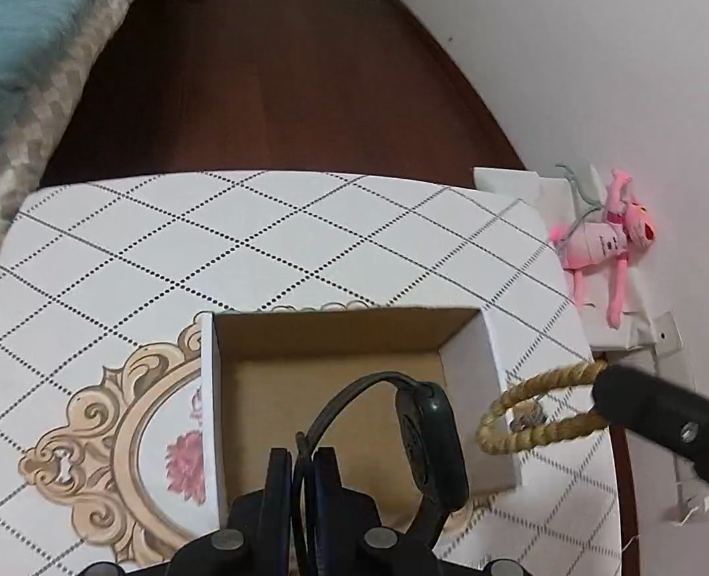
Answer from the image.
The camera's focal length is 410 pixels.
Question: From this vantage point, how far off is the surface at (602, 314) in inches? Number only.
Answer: 29.3

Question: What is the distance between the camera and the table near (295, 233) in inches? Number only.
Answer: 13.4

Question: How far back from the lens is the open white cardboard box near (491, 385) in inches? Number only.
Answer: 9.7

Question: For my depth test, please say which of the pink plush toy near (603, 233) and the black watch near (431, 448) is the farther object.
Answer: pink plush toy

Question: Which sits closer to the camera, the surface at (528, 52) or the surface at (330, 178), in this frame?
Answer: surface at (330, 178)

